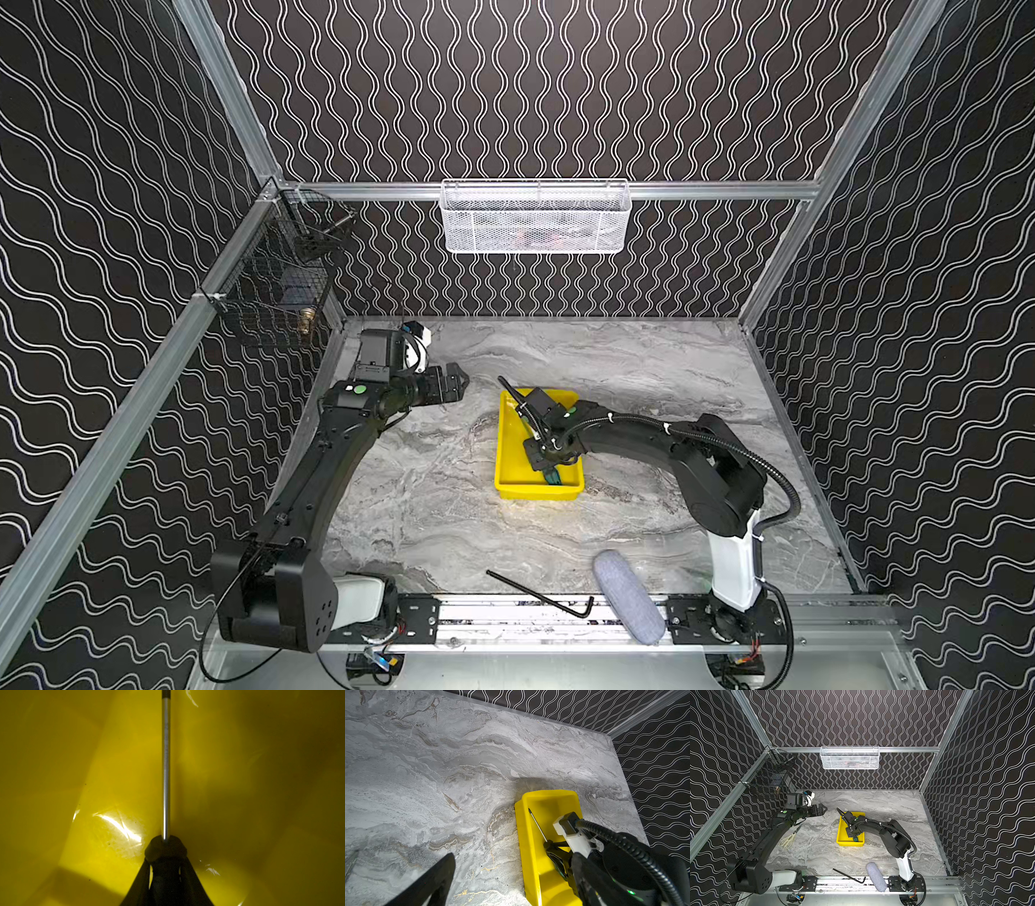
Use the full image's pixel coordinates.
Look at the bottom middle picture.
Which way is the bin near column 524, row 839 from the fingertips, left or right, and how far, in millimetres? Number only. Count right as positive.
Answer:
23
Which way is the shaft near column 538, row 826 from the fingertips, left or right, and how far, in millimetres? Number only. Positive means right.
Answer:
67
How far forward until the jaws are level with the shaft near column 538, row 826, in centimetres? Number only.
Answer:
20.1
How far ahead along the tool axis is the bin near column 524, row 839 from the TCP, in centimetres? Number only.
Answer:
14.5
